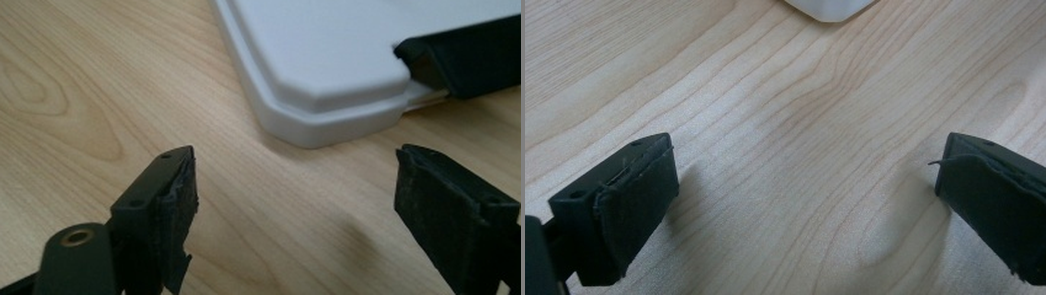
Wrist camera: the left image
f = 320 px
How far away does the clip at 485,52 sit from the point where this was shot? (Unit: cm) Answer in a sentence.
The camera sees the clip at 485,52 at a depth of 11.6 cm.

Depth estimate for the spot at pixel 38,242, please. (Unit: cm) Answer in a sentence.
The distance from the camera to the spot at pixel 38,242 is 11.9 cm.

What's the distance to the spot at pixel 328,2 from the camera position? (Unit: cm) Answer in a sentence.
Looking through the camera, the spot at pixel 328,2 is about 14.1 cm away.

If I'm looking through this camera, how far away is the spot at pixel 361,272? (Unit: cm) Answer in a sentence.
Seen from the camera, the spot at pixel 361,272 lies at a depth of 11.6 cm.

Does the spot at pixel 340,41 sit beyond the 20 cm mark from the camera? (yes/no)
no

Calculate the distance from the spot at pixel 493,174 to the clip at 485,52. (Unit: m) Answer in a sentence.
The real-world distance between the spot at pixel 493,174 and the clip at 485,52 is approximately 0.055 m.

